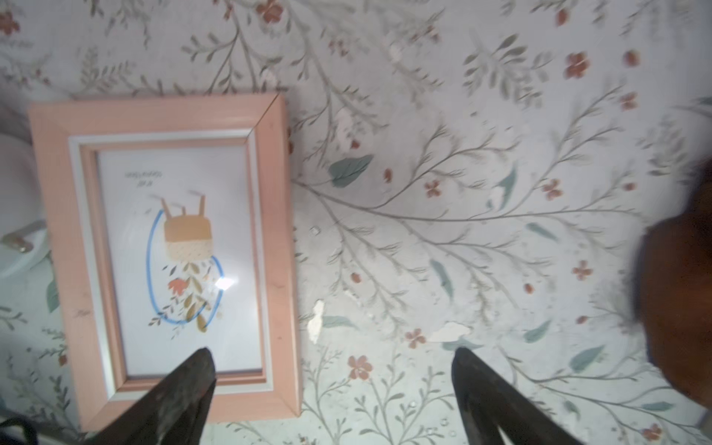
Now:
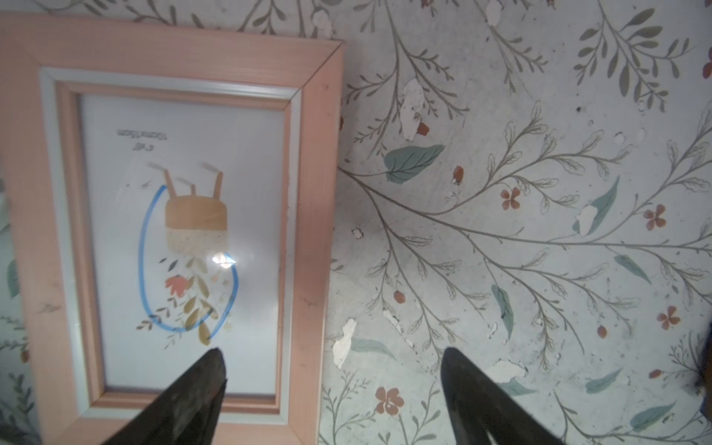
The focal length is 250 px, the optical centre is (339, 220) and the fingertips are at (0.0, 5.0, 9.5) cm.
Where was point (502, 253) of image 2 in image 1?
[433, 233]
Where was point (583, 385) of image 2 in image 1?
[522, 336]
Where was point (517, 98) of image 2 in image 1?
[424, 112]
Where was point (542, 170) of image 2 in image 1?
[453, 164]
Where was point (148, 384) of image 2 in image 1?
[159, 370]
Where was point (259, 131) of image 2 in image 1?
[228, 161]
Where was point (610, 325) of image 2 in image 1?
[534, 282]
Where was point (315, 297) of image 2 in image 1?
[282, 282]
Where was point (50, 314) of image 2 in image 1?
[82, 317]
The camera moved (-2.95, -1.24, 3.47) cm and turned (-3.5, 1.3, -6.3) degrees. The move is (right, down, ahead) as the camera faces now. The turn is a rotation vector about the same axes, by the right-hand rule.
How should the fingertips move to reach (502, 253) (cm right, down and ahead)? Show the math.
Match in image 1: (433, 233)
Lens distortion: small
Without the rotation = (433, 233) rotated by (3.5, -1.3, 6.3) degrees = (425, 228)
Parallax in x = 425 - 502 = -77 px
Pixels from centre = 425 - 339 = 86 px
Depth = (focal length * move right - pixels from centre * move ahead) / parallax = (250 * (-2.95) - 86 * 3.47) / (-77) = (-737.5 - 298.42) / (-77) = -1035.92 / (-77) = 13.5 cm
Right of the camera = (x - centre x) * depth / focal length = (502 - 339) * 13.5 / 250 = 8.8 cm
Down from the camera = (y - centre y) * depth / focal length = (253 - 220) * 13.5 / 250 = 1.8 cm
From the fingertips = (right, down, depth) - fingertips = (8.8, 1.8, 13.5) - (0.0, 5.0, 9.5) = (8.8, -3.2, 4.0) cm
Between the fingers? no
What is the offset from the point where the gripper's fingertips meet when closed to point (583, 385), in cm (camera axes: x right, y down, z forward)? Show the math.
Match in image 1: (522, 336)
Lens distortion: small
Without the rotation = (522, 336) rotated by (3.5, -1.3, 6.3) degrees = (496, 334)
Parallax in x = 496 - 583 = -87 px
Pixels from centre = 496 - 339 = 157 px
Depth = (focal length * move right - pixels from centre * move ahead) / parallax = (250 * (-2.95) - 157 * 3.47) / (-87) = (-737.5 - 544.79) / (-87) = -1282.29 / (-87) = 14.7 cm
Right of the camera ~ 14.5 cm
Down from the camera ~ 9.1 cm
From the fingertips = (right, down, depth) - fingertips = (14.5, 9.1, 14.7) - (0.0, 5.0, 9.5) = (14.5, 4.1, 5.2) cm
Between the fingers? no
